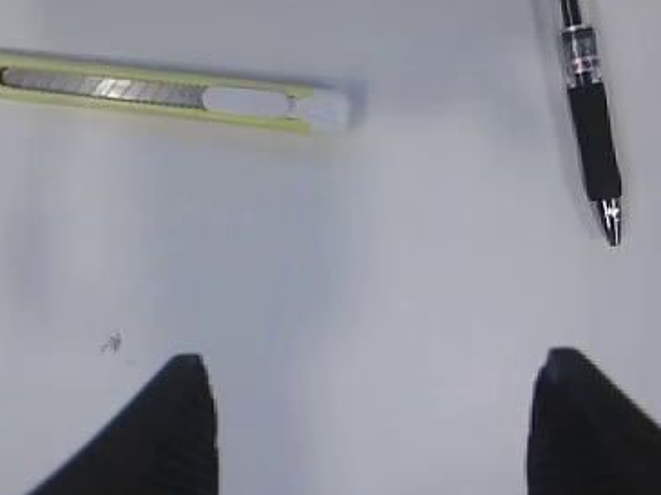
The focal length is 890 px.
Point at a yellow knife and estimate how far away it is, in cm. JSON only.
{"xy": [163, 95], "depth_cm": 29.6}
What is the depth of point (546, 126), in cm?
29.9
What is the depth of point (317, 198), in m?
0.30
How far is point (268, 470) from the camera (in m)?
0.31
